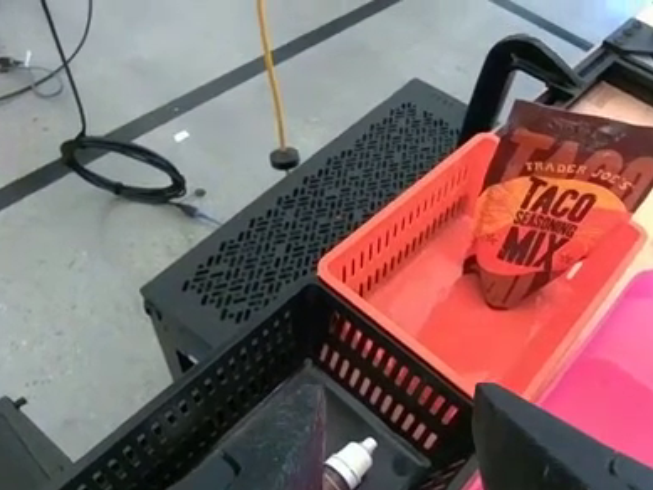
<question>If a finger tracing straight across the picture must touch the taco mix packet @ (578, 165) before the small bottle @ (350, 462), does it start from the left or right?
[1] right
[2] left</question>
<answer>1</answer>
<question>Of the small bottle @ (350, 462) or the taco mix packet @ (578, 165), which would a right-moving sweep hit last?
[1] the taco mix packet
[2] the small bottle</question>
<answer>1</answer>
